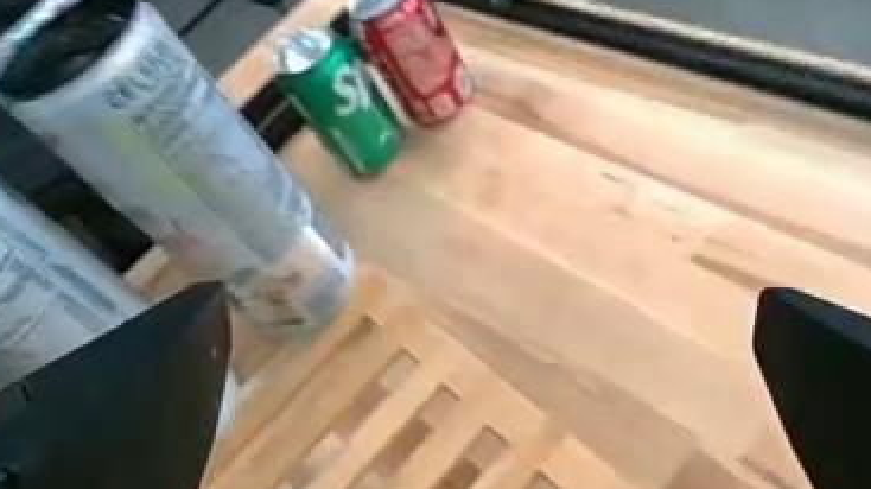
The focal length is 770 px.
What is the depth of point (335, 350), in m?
0.33
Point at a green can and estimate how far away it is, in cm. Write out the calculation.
Location: (321, 72)
Edges: (293, 33), (390, 162)
Apparent size = sqrt((390 - 293)^2 + (162 - 33)^2) = 161 px
Real size ≈ 13.1 cm
Distance = focal length * real size / apparent size = 770 * 13.1 / 161 = 62.7 cm
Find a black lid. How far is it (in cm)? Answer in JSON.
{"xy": [70, 43], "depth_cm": 25.2}
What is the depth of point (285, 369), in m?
0.33
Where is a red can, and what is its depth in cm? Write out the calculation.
Location: (402, 29)
Edges: (380, 68), (443, 26)
Apparent size = sqrt((443 - 380)^2 + (68 - 26)^2) = 76 px
Real size ≈ 6.0 cm
Distance = focal length * real size / apparent size = 770 * 6.0 / 76 = 60.8 cm
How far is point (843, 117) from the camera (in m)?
0.50
